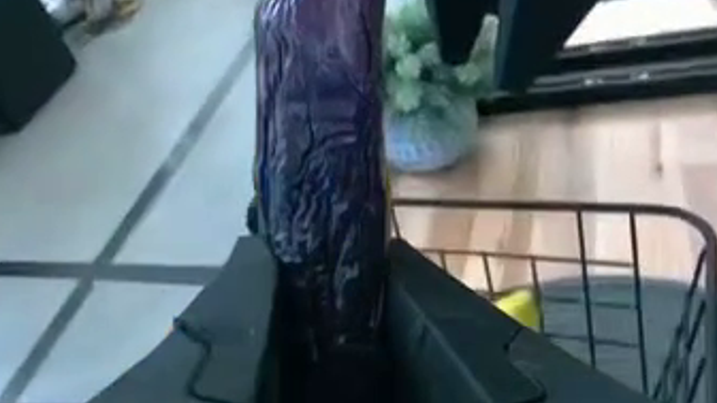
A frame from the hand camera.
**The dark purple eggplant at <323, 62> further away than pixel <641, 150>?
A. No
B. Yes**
A.

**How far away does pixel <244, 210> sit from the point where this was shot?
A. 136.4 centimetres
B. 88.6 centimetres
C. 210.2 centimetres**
C.

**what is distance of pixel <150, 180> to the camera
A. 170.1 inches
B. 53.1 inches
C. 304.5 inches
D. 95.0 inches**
D.

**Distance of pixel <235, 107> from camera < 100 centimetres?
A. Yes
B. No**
B.

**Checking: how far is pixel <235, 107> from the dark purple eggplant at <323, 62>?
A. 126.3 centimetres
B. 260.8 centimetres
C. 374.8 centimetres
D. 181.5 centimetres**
B.

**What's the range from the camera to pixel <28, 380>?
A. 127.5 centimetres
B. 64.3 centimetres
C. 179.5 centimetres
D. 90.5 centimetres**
C.

